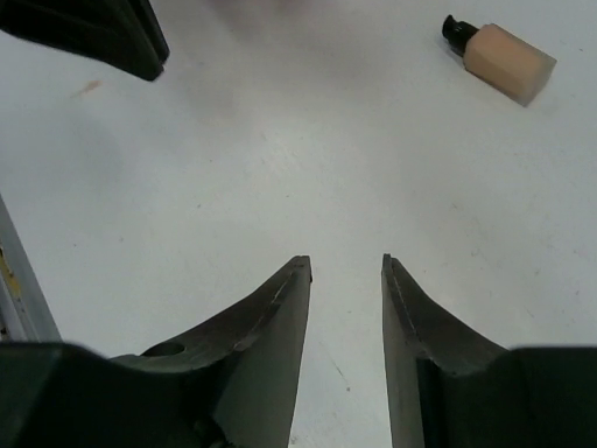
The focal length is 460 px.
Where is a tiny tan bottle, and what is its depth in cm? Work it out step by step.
Location: (512, 65)
Endpoints: (443, 25), (543, 85)
Size in the image = √((543 − 443)² + (85 − 25)²) = 117 px
Real size ≈ 10.0 cm
Depth = focal length × real size ÷ size in the image = 460 × 10.0 ÷ 117 = 39.3 cm
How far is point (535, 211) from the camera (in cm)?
35.0
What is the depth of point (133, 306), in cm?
34.0
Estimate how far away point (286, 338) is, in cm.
10.9
